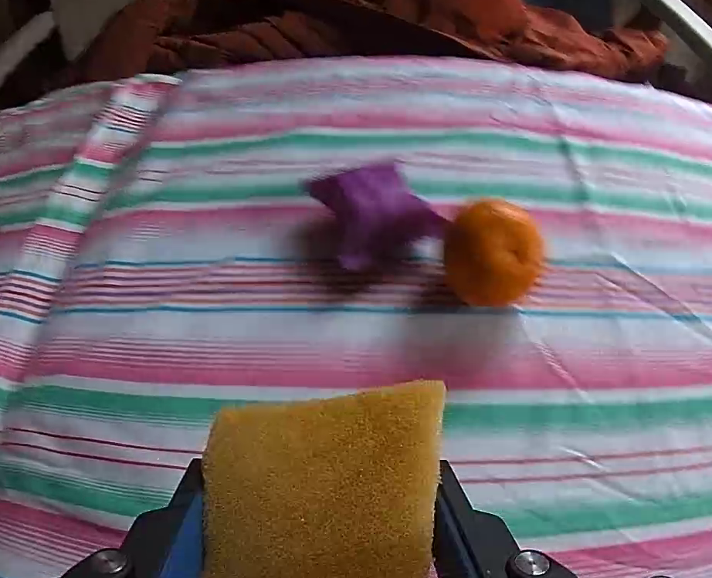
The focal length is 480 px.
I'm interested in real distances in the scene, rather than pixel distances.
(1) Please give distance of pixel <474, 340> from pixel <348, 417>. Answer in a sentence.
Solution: That's roughly 12.1 centimeters.
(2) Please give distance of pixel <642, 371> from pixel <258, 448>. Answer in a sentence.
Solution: That's roughly 18.5 centimeters.
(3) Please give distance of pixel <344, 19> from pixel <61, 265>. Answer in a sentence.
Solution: That's roughly 34.5 centimeters.
